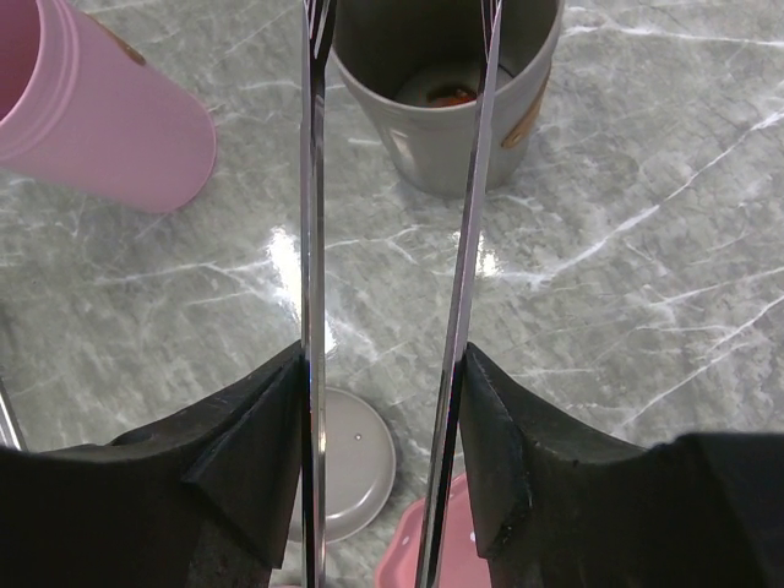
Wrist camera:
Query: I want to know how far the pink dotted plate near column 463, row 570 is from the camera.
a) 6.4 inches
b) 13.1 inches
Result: b
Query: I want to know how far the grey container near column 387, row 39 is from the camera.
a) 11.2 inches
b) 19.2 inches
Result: a
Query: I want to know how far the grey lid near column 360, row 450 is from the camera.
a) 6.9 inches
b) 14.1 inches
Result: b
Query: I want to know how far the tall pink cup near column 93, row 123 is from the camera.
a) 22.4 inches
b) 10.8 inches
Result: b
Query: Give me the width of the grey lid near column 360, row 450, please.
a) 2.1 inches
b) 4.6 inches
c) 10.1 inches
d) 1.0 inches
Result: a
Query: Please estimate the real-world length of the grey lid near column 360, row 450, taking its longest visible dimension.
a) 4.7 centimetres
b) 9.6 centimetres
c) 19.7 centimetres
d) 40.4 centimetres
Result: b
